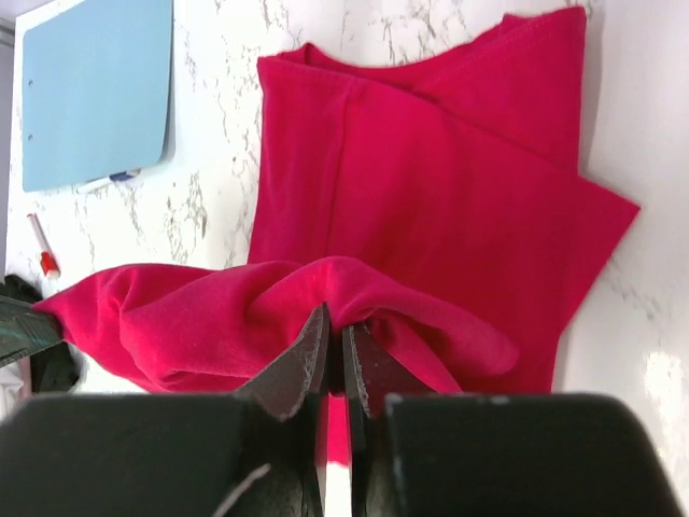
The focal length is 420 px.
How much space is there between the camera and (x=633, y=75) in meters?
0.21

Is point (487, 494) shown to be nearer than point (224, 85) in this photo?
Yes

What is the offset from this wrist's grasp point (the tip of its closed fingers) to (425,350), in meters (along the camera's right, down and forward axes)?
(0.033, 0.013, 0.009)

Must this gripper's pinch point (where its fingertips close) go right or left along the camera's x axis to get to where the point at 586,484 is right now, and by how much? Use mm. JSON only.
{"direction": "right", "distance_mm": 19}

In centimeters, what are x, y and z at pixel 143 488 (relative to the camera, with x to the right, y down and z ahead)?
(-1.4, 1.7, 3.0)

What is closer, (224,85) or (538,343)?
(538,343)

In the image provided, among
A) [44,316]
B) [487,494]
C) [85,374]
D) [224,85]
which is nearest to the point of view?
[487,494]

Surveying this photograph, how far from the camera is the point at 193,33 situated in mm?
390

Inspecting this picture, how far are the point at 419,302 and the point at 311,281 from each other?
3.8cm

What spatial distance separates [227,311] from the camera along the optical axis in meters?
0.16

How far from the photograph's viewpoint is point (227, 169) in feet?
1.20

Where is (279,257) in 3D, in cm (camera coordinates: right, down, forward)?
(-4.7, -0.1, 31.5)

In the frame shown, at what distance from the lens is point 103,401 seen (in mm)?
34

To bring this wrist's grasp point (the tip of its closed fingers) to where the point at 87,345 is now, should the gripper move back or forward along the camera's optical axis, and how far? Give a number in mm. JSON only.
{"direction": "forward", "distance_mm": 41}

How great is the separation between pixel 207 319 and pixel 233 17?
0.31 metres

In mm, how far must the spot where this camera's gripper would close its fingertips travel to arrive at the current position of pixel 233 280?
44

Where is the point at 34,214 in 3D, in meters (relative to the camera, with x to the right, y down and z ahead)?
(-0.422, -0.061, 0.572)

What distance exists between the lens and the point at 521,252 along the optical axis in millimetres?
230

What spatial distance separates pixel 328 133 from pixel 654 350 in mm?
229

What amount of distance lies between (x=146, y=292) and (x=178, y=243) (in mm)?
235

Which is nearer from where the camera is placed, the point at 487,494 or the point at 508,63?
the point at 487,494

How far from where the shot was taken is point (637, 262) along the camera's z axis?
20.7 cm

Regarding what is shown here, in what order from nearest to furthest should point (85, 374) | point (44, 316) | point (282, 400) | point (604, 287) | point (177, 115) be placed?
point (282, 400) → point (44, 316) → point (604, 287) → point (177, 115) → point (85, 374)

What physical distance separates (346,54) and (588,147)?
173 mm

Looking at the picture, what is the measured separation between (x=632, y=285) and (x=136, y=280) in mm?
236

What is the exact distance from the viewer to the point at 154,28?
16.52 inches

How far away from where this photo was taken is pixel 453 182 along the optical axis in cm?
24.9
